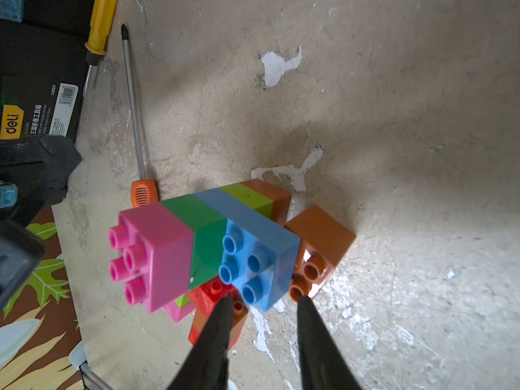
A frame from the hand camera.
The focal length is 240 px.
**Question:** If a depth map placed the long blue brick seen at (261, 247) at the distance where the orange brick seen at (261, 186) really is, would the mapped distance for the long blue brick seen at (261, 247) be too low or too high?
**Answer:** Too high

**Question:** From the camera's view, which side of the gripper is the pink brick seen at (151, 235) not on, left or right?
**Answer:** Right

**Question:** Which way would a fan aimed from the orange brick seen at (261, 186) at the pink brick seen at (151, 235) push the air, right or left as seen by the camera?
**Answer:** Left

